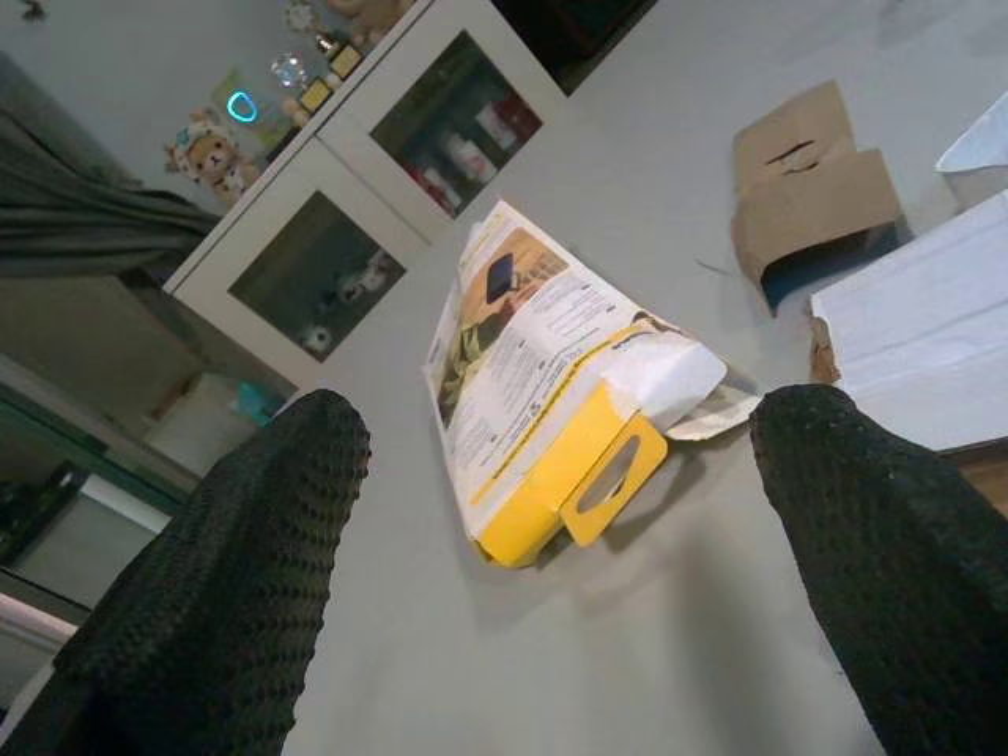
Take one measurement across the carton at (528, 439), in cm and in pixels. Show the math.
Actual span ≈ 10.4 cm
Edges: (464, 529), (629, 298)
Apparent span = sqrt((629 - 464)^2 + (529 - 298)^2) = 284 px
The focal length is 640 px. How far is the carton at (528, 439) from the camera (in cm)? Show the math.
Depth = focal length * actual span / apparent span = 640 * 10.4 / 284 = 23.4 cm
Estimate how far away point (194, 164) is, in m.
1.191
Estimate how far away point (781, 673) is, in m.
0.151
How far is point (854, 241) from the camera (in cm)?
22.2
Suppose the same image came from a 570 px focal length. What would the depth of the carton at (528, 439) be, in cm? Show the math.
Depth = focal length * actual span / apparent span = 570 * 10.4 / 284 = 20.9 cm
